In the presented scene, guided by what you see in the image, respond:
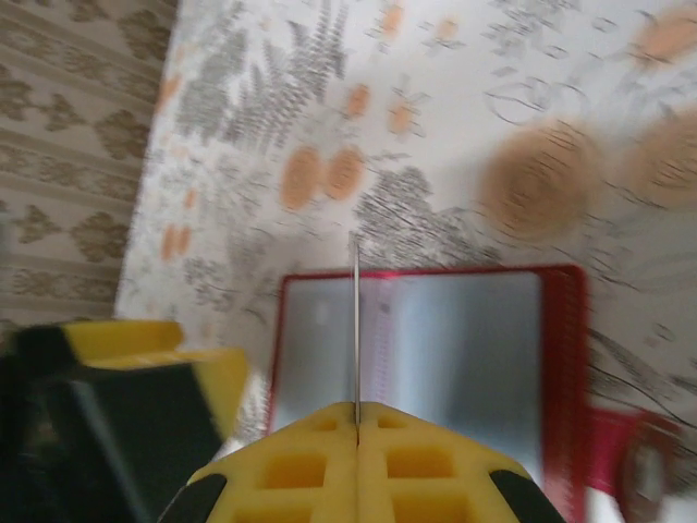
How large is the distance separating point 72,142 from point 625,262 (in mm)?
620

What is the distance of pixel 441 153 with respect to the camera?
0.18 meters

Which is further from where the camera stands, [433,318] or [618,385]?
[433,318]

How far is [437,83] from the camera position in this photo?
0.18 metres

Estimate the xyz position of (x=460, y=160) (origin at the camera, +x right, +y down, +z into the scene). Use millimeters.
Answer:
(43, -40, 169)

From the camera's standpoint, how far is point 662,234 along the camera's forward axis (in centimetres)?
11.4

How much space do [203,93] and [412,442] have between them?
1.378 ft

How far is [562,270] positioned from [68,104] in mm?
614

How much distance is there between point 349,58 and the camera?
0.24m

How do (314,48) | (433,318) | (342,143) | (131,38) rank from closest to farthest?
(433,318)
(342,143)
(314,48)
(131,38)

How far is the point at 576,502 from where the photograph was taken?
11.6 centimetres

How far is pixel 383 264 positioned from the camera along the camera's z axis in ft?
0.63

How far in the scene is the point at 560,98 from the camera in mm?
142

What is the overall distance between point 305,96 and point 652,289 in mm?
218

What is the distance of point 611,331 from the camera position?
119 millimetres

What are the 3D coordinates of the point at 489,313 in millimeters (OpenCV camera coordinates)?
(48, 18, 147)

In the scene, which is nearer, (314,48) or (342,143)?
(342,143)

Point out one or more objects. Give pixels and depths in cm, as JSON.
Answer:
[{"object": "small red folding card holder", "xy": [424, 349], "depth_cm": 16.4}]
